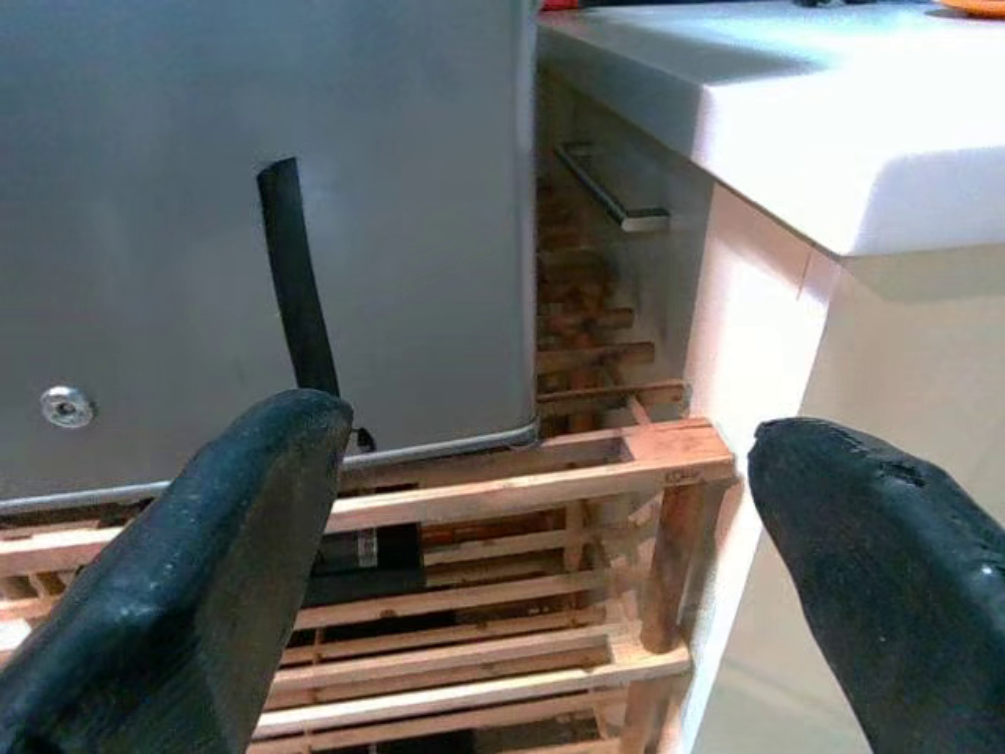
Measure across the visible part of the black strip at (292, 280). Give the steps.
Real span ≈ 1.6 cm
Edge pixels: (274, 284), (314, 277)
Apparent span = √((314 - 274)² + (284 - 277)²) = 41 px
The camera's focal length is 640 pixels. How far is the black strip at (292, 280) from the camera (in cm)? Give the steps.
Depth = focal length · real span / apparent span = 640 · 1.6 / 41 = 25.0 cm
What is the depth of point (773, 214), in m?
0.244
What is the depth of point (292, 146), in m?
0.218
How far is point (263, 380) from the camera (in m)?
0.267
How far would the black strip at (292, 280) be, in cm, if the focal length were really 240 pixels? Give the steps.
Depth = focal length · real span / apparent span = 240 · 1.6 / 41 = 9.4 cm
